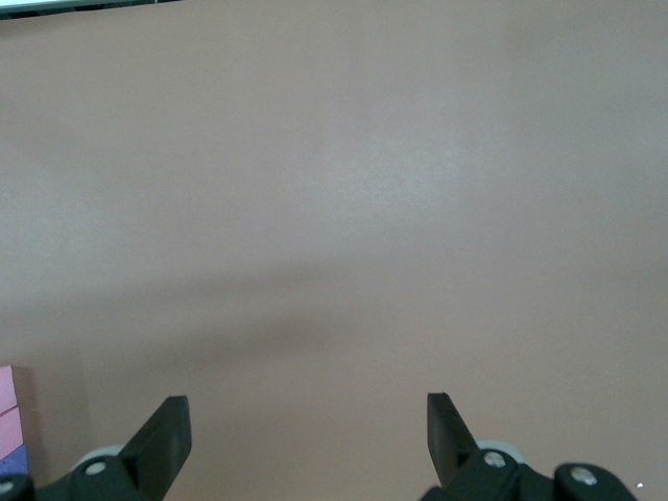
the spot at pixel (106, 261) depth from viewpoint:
60.4 centimeters.
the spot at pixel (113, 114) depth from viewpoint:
58.4 centimeters.
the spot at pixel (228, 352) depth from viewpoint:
62.0 centimeters.
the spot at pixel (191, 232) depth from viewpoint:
60.2 centimeters.
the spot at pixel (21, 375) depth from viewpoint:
62.0 centimeters.
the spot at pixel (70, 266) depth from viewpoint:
60.5 centimeters.
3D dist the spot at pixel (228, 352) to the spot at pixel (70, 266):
27.0 centimeters.
